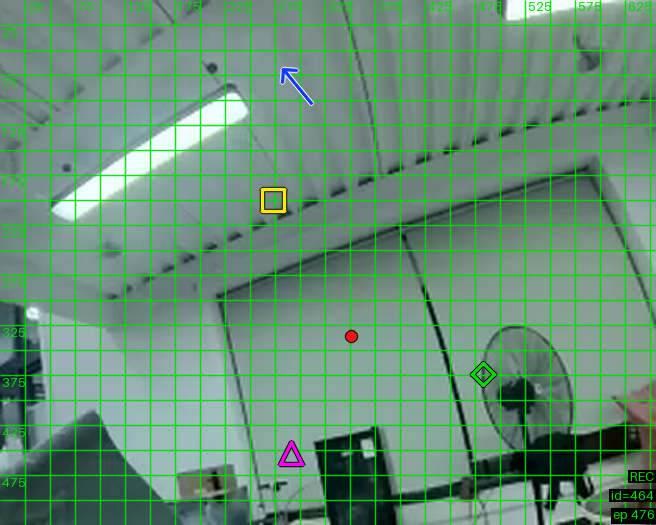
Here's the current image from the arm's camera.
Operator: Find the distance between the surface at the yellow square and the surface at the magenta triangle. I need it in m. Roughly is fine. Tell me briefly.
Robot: Estimated: 2.1 m.
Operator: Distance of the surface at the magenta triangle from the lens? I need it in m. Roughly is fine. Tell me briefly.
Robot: About 3.0 m.
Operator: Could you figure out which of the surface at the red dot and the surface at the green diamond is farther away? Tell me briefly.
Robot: Looks like the surface at the red dot.
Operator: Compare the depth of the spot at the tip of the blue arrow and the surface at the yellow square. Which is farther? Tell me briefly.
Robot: The surface at the yellow square, by depth.
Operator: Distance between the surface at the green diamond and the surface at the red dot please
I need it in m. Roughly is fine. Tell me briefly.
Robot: Roughly 1.2 m.
